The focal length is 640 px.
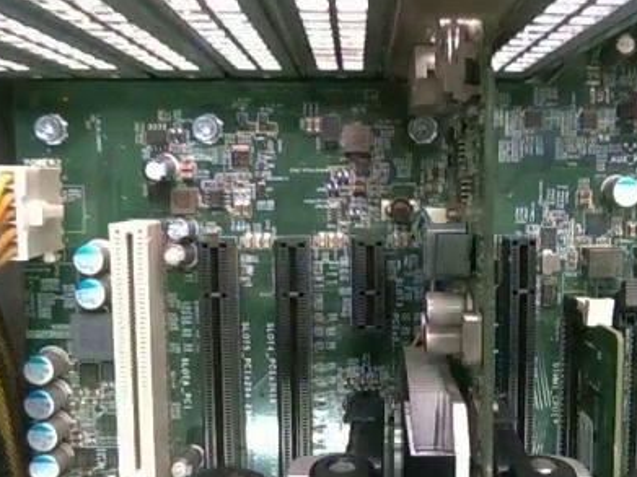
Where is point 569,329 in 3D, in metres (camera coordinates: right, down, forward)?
(0.071, 0.026, 0.174)

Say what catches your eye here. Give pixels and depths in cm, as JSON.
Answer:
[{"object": "green motherboard", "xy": [362, 173], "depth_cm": 17.6}, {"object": "gpu", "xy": [435, 458], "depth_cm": 11.1}]

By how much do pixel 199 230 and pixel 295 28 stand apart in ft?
0.250

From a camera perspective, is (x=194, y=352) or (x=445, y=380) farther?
(x=194, y=352)

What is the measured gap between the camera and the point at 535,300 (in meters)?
0.167

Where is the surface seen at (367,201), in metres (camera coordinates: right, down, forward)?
(0.014, -0.010, 0.177)

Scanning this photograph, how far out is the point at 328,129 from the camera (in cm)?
17.6

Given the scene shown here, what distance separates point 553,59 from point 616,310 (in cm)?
6.8

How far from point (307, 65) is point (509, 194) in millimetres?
65

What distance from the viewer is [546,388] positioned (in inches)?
7.02

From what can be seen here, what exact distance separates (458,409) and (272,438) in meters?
0.080

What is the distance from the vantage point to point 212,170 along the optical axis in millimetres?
179

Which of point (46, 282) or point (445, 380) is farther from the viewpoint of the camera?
point (46, 282)

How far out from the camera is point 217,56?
146 mm

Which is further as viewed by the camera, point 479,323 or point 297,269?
point 297,269

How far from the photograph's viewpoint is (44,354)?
0.180 meters

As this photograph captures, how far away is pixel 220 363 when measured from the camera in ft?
0.594

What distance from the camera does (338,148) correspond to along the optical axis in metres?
0.176
